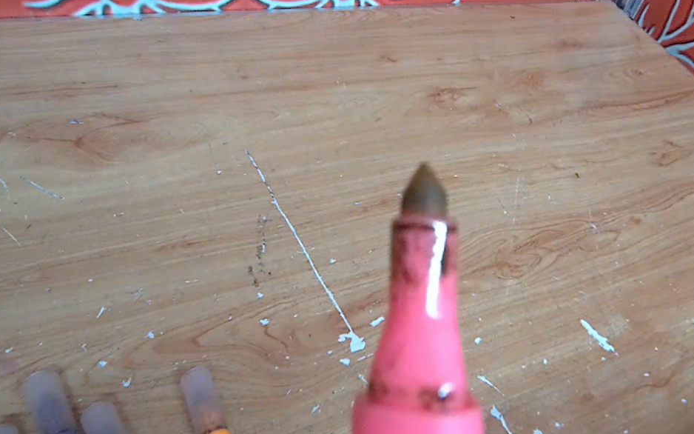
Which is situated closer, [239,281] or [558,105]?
[239,281]

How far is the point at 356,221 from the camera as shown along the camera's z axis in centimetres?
37.5

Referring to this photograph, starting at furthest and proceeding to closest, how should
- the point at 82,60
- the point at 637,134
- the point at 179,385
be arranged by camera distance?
the point at 637,134
the point at 82,60
the point at 179,385

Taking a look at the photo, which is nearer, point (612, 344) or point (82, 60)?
point (612, 344)

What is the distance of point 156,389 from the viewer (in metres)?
0.283

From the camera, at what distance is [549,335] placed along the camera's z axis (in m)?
0.333

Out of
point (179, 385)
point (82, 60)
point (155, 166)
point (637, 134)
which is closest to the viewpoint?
point (179, 385)

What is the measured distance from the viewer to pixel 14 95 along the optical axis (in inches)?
16.20

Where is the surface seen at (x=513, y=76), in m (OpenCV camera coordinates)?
(0.183, -0.142, 0.530)

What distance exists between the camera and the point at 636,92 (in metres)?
0.548

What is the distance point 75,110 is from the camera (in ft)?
1.345

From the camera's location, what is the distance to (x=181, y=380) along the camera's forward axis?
0.934ft

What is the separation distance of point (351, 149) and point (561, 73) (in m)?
0.287

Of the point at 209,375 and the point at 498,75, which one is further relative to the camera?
the point at 498,75

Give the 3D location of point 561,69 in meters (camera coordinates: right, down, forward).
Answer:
(0.248, -0.157, 0.555)

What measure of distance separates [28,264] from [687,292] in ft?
1.532

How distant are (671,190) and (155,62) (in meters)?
0.486

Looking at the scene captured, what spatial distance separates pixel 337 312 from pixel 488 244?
0.133 meters

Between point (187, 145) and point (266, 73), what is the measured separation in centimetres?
11.3

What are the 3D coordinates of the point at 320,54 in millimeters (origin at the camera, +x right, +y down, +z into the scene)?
(-23, -150, 504)

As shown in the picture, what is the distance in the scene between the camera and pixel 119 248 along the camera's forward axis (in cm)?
33.7

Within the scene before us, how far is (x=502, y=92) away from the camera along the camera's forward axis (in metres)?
0.509
